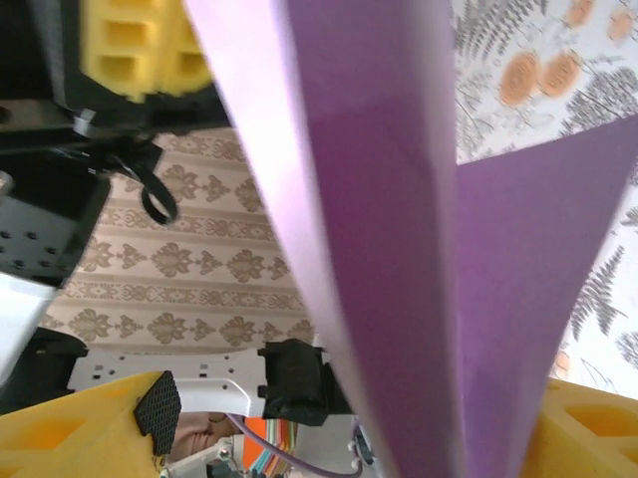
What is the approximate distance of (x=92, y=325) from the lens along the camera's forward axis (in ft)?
2.319

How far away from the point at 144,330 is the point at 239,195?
1.034 feet

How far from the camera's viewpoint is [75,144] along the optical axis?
141 mm

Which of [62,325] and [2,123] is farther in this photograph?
[62,325]

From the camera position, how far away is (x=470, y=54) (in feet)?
1.204

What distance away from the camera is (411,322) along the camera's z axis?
0.056 m

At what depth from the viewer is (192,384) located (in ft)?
1.344

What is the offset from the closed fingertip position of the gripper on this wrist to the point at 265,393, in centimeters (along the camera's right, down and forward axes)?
(-6.2, 13.1, 32.4)

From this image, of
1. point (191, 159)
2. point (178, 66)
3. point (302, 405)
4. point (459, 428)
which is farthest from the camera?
point (191, 159)

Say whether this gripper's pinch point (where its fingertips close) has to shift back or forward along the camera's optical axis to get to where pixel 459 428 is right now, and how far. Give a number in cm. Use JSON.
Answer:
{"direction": "back", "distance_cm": 3.3}

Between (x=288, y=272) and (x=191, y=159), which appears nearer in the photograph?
(x=191, y=159)

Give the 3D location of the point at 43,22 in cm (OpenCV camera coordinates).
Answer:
(-6.5, -5.1, 9.1)

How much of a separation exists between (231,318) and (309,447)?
27.7 cm

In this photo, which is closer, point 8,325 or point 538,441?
point 538,441

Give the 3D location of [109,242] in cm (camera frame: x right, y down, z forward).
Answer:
(-36.8, 0.7, 66.9)

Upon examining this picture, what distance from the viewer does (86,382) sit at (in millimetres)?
385

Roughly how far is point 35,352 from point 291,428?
17.40 inches

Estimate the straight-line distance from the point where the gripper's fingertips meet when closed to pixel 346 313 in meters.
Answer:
0.045

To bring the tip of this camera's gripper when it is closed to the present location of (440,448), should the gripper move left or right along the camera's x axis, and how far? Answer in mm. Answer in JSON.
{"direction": "right", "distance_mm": 17}

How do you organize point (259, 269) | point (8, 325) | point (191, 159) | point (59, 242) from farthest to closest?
point (259, 269)
point (191, 159)
point (8, 325)
point (59, 242)

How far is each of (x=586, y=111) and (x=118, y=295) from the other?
2.391 feet

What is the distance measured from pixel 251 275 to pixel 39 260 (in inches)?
20.82

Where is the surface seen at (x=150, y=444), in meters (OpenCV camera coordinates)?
(-0.032, 0.039, 0.072)

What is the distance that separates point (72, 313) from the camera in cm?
69.1

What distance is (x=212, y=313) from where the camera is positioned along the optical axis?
29.66 inches

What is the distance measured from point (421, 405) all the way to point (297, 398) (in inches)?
15.55

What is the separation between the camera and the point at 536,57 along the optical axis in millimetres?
285
